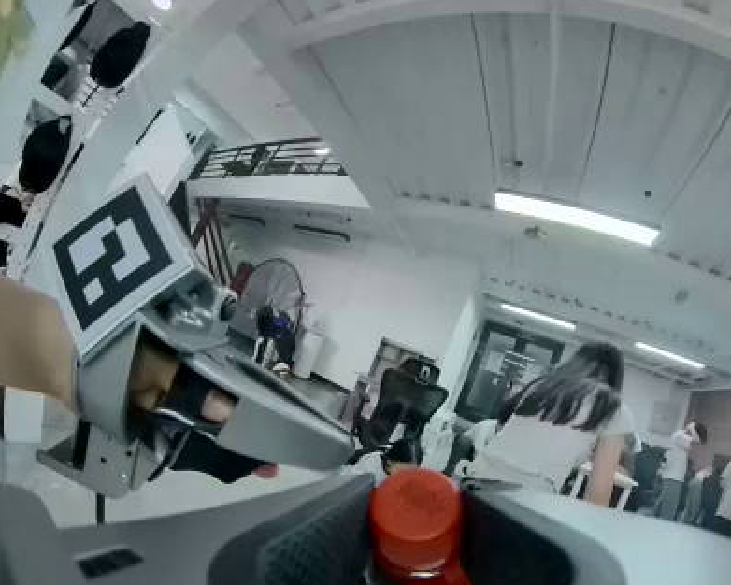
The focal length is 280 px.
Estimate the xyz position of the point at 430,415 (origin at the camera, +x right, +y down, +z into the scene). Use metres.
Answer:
(0.484, 0.942, 1.977)

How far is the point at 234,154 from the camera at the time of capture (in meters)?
6.19

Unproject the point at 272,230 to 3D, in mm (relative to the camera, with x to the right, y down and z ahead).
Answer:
(-1895, -1258, 5753)

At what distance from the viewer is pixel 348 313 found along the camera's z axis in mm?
4434

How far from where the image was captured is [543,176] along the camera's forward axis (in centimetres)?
186.1

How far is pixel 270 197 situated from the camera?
4457 millimetres

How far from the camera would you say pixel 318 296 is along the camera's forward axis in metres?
4.77

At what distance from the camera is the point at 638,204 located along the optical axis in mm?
1573

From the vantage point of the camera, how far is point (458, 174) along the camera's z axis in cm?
253.7

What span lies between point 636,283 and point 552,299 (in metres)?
1.51

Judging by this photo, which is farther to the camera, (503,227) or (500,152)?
(503,227)

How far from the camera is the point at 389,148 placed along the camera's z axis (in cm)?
263.3

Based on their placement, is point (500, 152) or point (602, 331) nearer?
point (500, 152)

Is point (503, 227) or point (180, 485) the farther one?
point (503, 227)

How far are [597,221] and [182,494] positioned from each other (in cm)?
308.0

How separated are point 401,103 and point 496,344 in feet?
16.88

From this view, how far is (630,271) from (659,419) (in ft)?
11.05
